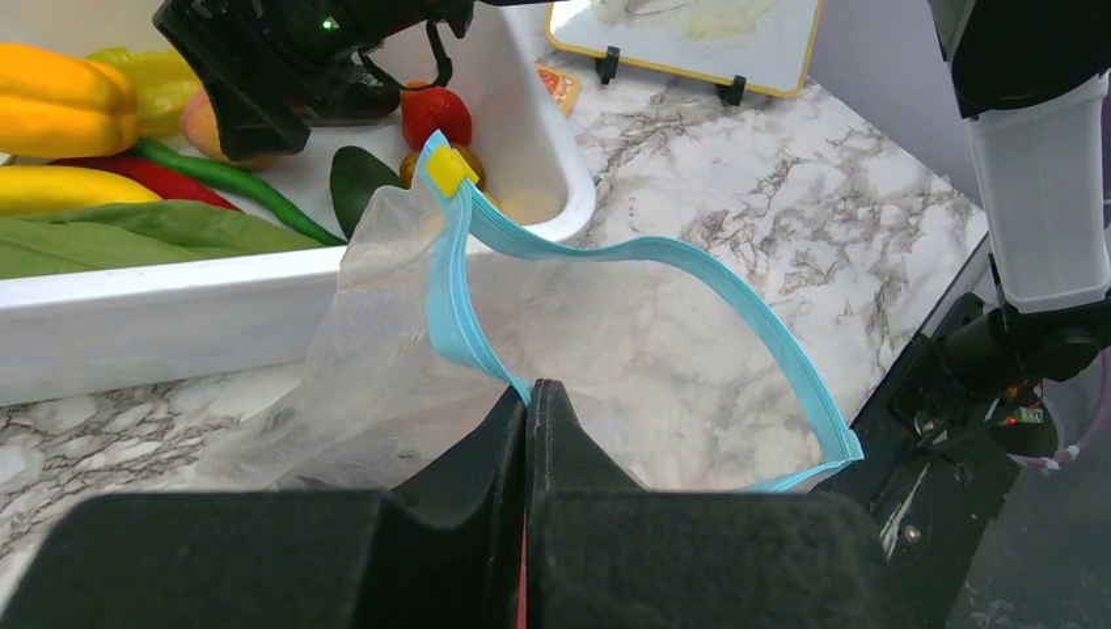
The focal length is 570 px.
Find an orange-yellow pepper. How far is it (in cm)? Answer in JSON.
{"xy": [67, 97], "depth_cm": 35.1}
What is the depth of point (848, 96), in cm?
74.2
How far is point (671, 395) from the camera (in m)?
0.440
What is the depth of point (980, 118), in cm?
29.6
